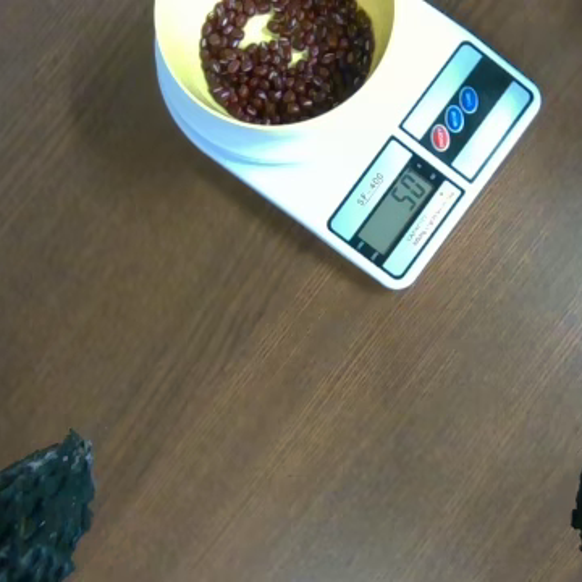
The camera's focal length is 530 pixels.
the scale @ <377, 170> less than 10 cm from the end effector fingertips
A) Yes
B) No
Answer: B
Quick check: fingertips to the display @ <404, 199>, along the approach axis, how far?
A) 23.4 cm
B) 11.8 cm
Answer: A
Should the end effector go left or right so it's aligned with the display @ <404, 199>?
A) right
B) left
Answer: A
